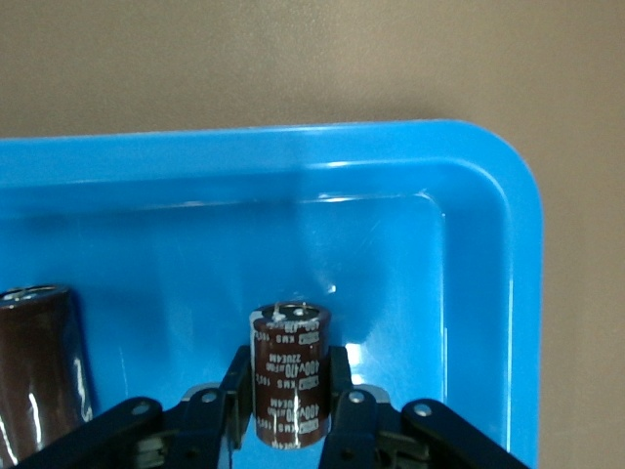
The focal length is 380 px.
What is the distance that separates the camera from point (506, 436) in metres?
0.141

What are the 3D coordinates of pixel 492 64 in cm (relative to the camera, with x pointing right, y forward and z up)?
(7.3, 15.4, 7.1)

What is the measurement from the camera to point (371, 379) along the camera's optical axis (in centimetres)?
16.5

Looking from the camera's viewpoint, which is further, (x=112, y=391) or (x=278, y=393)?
(x=112, y=391)

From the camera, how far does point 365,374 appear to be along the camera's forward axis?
0.540ft

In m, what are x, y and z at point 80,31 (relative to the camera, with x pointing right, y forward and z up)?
(-0.086, 0.138, 0.076)

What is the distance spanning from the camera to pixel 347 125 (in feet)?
0.387

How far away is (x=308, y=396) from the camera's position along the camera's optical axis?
0.129 m

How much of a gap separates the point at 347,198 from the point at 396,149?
1.45 inches

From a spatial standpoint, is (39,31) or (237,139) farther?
(39,31)

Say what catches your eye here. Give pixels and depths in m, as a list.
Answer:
- upright brown capacitor (289,375): 0.127 m

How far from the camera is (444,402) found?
17.0cm

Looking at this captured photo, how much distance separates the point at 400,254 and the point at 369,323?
0.032 metres

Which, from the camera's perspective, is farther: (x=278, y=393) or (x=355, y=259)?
(x=355, y=259)

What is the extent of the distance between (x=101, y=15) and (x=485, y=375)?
20.0 cm

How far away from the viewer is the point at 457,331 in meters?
0.160

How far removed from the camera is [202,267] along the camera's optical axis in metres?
0.151

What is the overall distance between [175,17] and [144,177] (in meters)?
0.069
